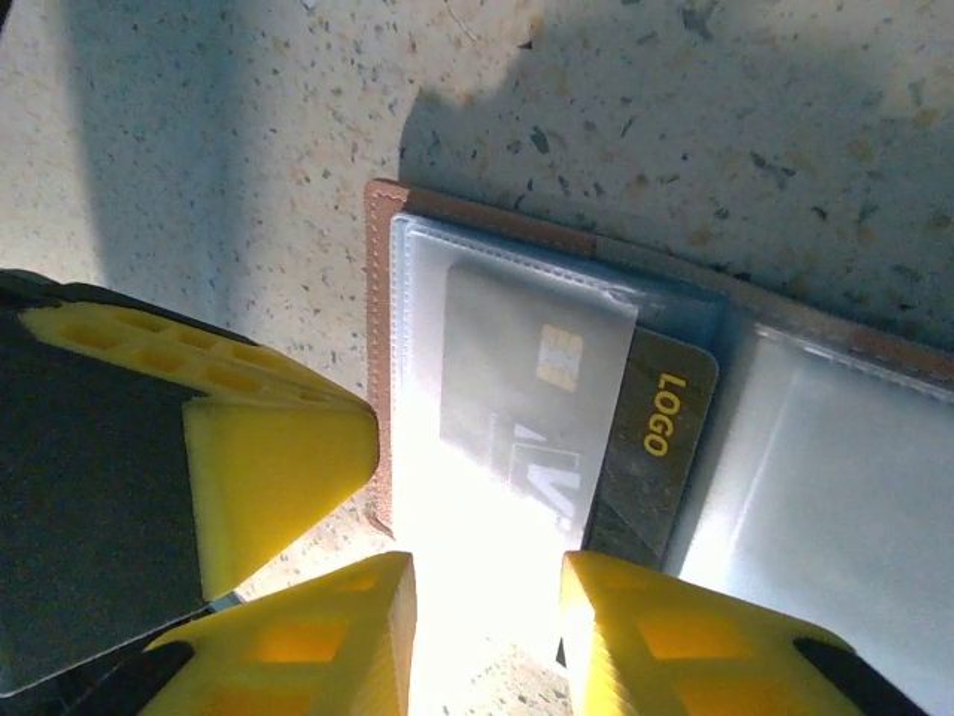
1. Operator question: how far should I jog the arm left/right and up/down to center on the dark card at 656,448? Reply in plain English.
Adjust 2.8 cm to the right and 1.7 cm up.
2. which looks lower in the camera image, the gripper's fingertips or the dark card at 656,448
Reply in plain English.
The gripper's fingertips are lower in the camera image.
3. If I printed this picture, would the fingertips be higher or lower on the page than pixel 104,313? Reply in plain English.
In the picture, the fingertips appear lower than pixel 104,313.
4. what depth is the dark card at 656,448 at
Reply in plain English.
It's 9.7 cm away.
